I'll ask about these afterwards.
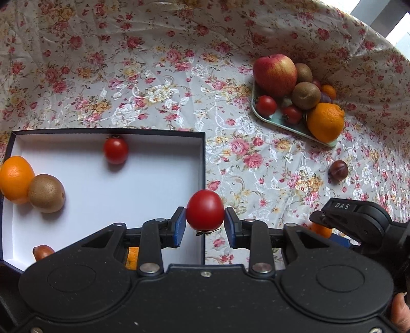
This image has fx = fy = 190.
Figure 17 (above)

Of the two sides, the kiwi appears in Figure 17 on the left.
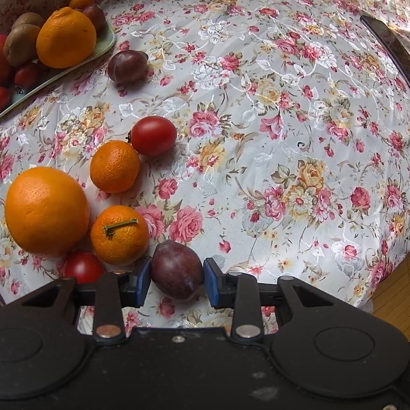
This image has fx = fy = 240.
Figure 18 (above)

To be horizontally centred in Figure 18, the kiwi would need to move right.
